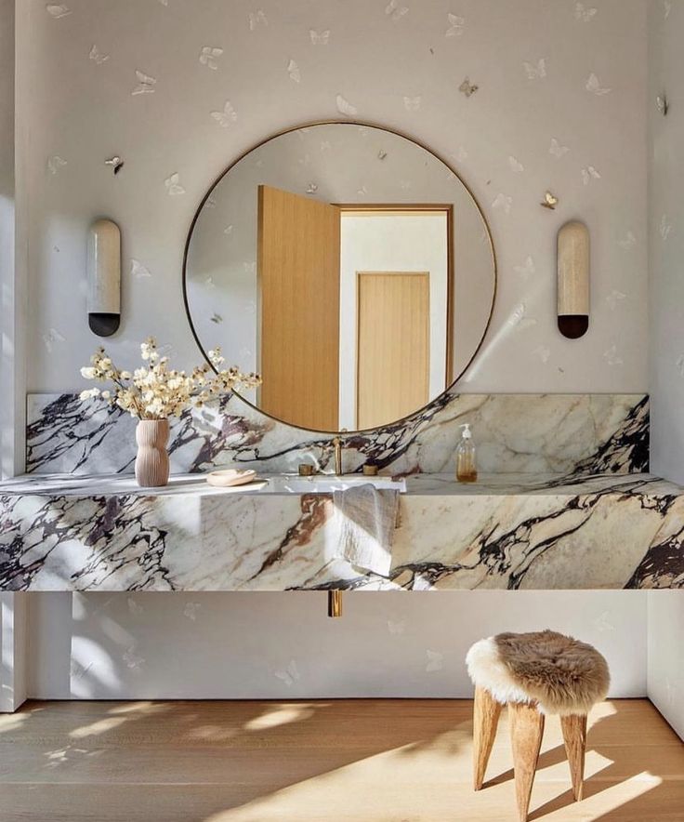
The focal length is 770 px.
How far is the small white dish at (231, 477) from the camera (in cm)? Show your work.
Endpoints: (206, 479), (256, 477)
Actual size ~ 16.6 cm
Apparent size = sqrt((256 - 206)**2 + (479 - 477)**2) = 50 px
Distance from the camera = focal length * actual size / apparent size = 770 * 16.6 / 50 = 255.6 cm
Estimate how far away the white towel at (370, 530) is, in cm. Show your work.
Endpoints: (367, 483), (367, 572)
Actual size ~ 26.5 cm
Apparent size = 572 - 483 = 89 px
Distance from the camera = focal length * actual size / apparent size = 770 * 26.5 / 89 = 229.3 cm
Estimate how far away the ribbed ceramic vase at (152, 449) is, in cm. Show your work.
Endpoints: (152, 419), (152, 488)
Actual size ~ 22.6 cm
Apparent size = 488 - 419 = 69 px
Distance from the camera = focal length * actual size / apparent size = 770 * 22.6 / 69 = 252.2 cm
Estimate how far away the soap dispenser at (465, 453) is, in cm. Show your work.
Endpoints: (466, 424), (466, 483)
Actual size ~ 21.0 cm
Apparent size = 483 - 424 = 59 px
Distance from the camera = focal length * actual size / apparent size = 770 * 21.0 / 59 = 274.1 cm
